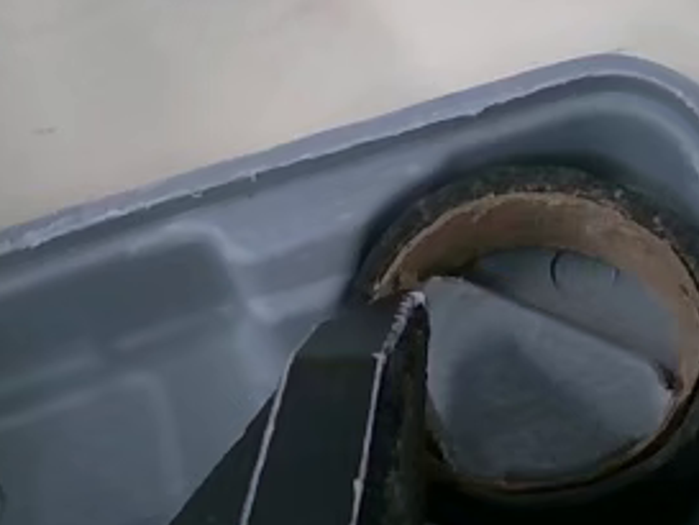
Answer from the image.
- the tape roll near 559,498 distance from lens: 0.10 metres
- direct distance pixel 216,14–the tape roll near 559,498: 0.09 metres
- shallower of pixel 313,308 and pixel 421,385: Pixel 421,385
- measured distance pixel 313,308 to pixel 300,434: 0.05 metres
- foreground pick, pixel 695,385 vs pixel 165,70: Pixel 695,385
- pixel 216,14 z-depth: 0.14 metres
